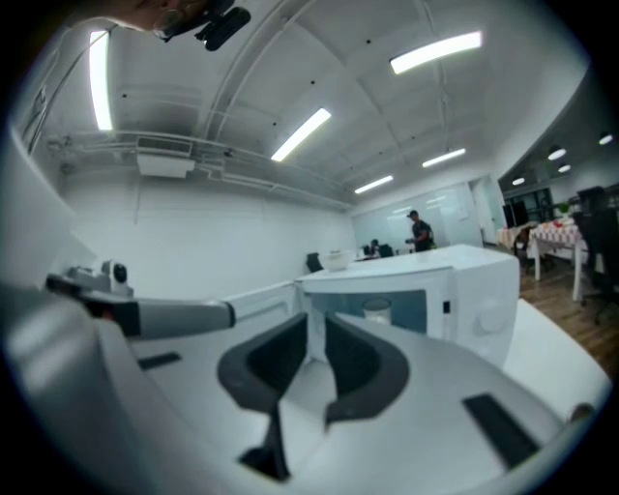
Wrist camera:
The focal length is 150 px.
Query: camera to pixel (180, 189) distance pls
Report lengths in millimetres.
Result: 2306
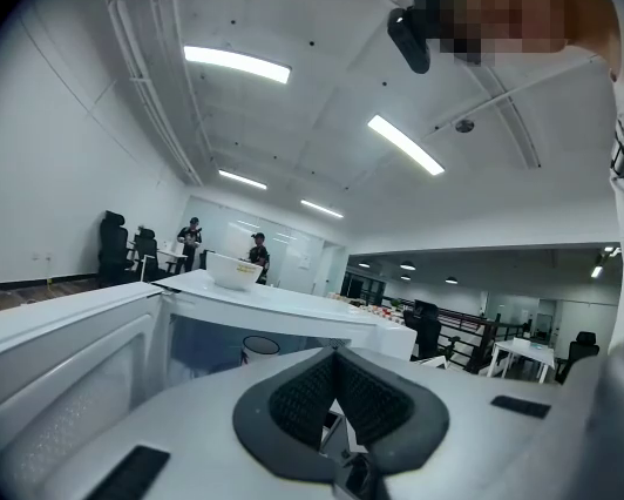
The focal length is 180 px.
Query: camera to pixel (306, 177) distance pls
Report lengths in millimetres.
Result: 4739
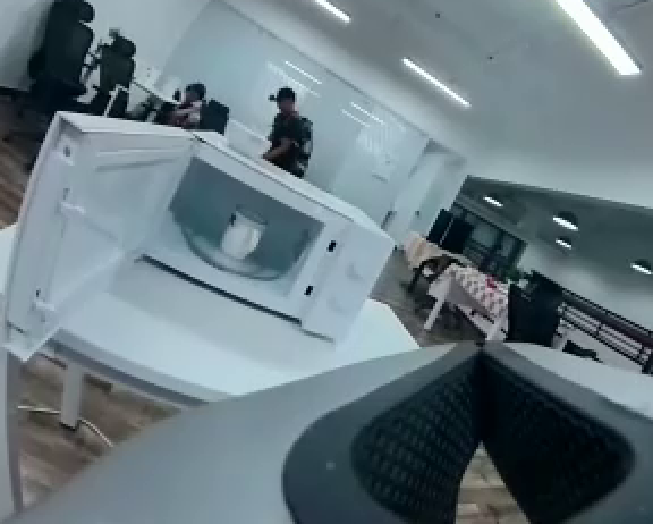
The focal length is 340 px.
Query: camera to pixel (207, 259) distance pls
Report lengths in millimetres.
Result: 744
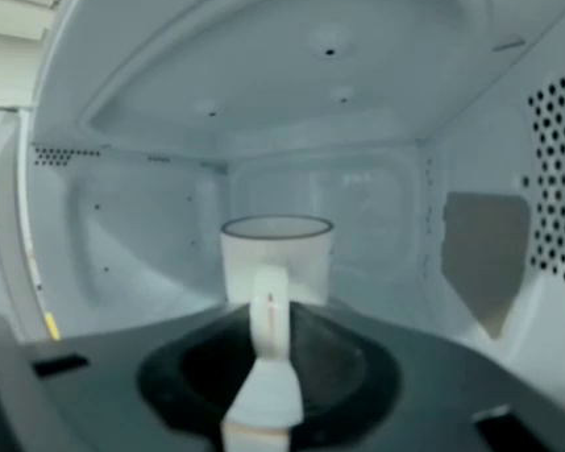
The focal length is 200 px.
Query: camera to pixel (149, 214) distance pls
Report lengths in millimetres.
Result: 198
